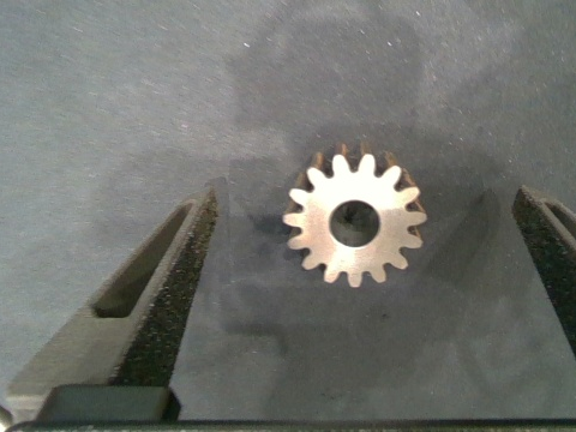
[request] Could you figure out which of the spot at pixel (x=48, y=395) and the spot at pixel (x=157, y=95) is farther away? Reply in plain English.
[reply] The spot at pixel (x=157, y=95), I'd say.
[request] Give me the depth of the spot at pixel (x=115, y=225). Measure in cm. Reply in plain English.
[reply] About 15.3 cm from the camera.
[request] What's the distance between the spot at pixel (x=321, y=100) and the spot at pixel (x=519, y=337)? Measure in cm. Reply in plain English.
[reply] My estimate is 12.0 cm.
[request] distance from camera to the spot at pixel (x=519, y=337)? Measure in cm. Reply in plain English.
[reply] The spot at pixel (x=519, y=337) sits about 14.6 cm away.
[request] how about the spot at pixel (x=402, y=274), is it farther than 9.2 cm from the camera
Yes or no?
[reply] yes
[request] How far is the spot at pixel (x=157, y=95) away from the spot at pixel (x=402, y=274)? Measure in cm. Reply in plain English.
[reply] Somewhere around 10.7 cm.
